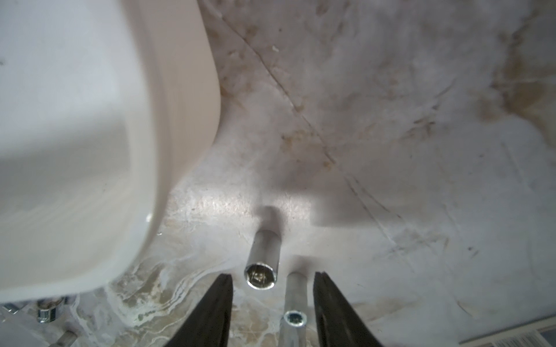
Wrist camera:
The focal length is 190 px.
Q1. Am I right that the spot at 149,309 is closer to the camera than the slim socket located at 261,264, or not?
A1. no

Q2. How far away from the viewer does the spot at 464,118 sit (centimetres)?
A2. 8.5

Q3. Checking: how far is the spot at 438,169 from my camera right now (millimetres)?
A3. 94

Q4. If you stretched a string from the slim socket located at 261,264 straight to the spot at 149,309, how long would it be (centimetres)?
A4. 13.8

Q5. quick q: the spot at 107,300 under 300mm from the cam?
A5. yes

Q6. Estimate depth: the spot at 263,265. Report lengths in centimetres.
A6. 9.8

